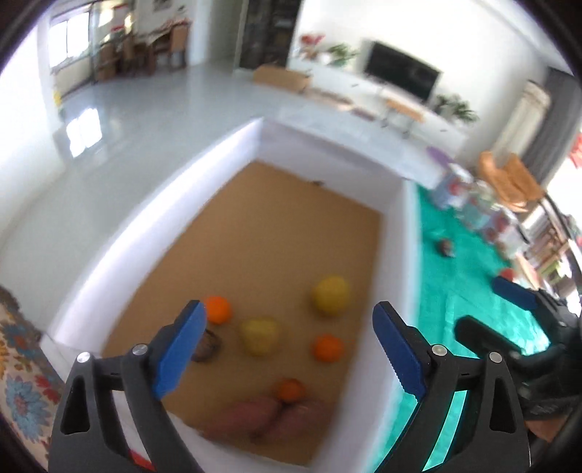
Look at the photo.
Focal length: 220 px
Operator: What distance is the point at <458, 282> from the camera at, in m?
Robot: 0.367 metres
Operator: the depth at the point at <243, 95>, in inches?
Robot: 80.1 inches
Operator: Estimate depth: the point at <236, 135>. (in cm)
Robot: 33.5 centimetres
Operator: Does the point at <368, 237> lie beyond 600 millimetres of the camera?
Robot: no
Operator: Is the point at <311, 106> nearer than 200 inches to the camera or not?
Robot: yes
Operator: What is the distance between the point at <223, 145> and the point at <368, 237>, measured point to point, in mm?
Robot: 290 millimetres
